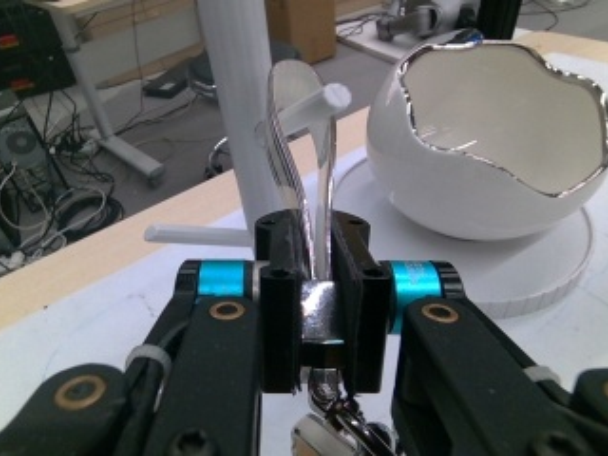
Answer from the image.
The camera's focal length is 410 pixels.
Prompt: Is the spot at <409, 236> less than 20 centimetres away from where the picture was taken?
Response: no

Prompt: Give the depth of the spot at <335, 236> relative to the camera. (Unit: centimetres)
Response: 11.0

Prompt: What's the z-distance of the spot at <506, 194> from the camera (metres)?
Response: 0.213

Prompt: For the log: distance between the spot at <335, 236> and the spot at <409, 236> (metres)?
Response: 0.180

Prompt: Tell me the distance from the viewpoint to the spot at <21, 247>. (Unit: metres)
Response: 1.268

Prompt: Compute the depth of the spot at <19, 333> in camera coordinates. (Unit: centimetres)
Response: 25.2

